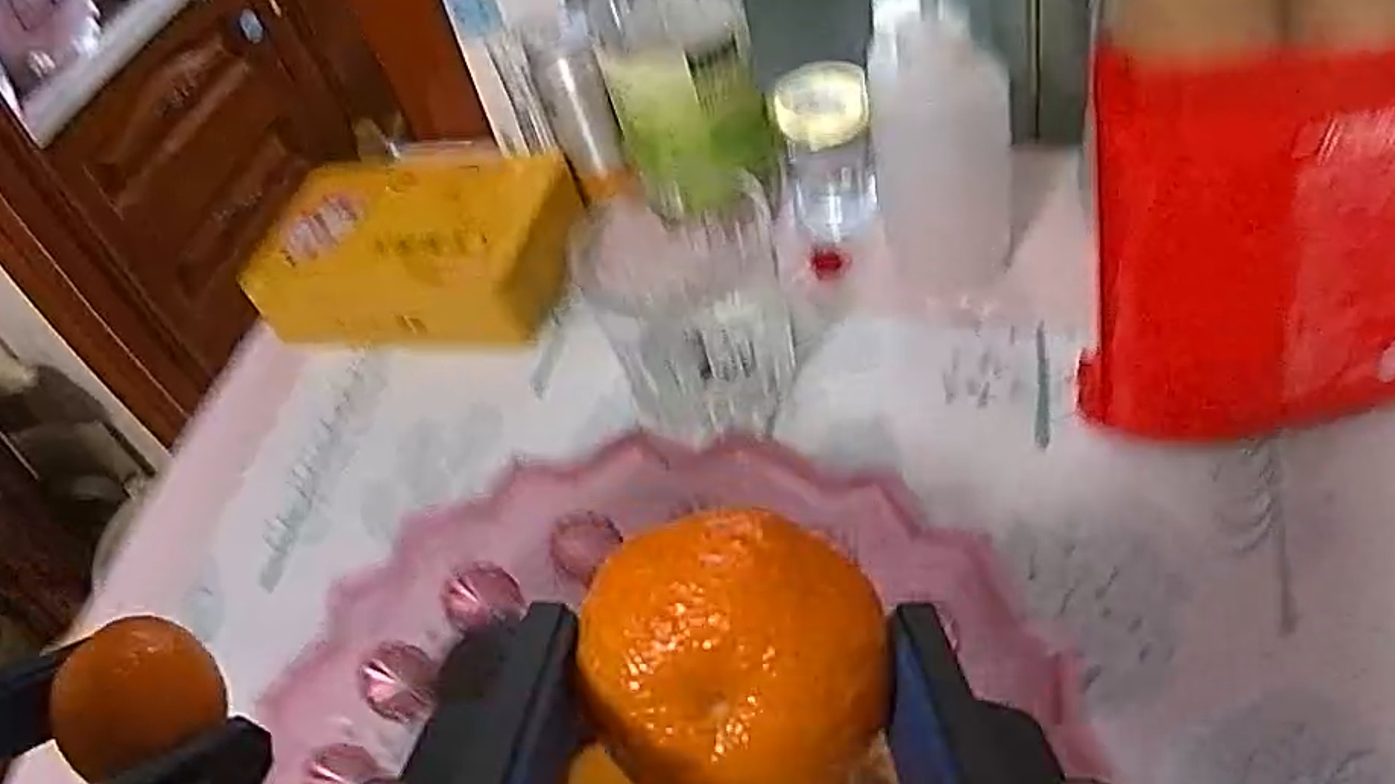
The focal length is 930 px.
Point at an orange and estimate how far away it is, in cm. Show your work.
Location: (730, 652)
Endpoints: (578, 669), (888, 659)
Size in the image = √((888 - 578)² + (669 - 659)²) = 310 px
True size ≈ 3.7 cm
Depth = focal length · true size / size in the image = 930 · 3.7 / 310 = 11.1 cm
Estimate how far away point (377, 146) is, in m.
1.538
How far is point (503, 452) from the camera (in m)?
0.424
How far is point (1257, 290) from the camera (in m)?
0.292
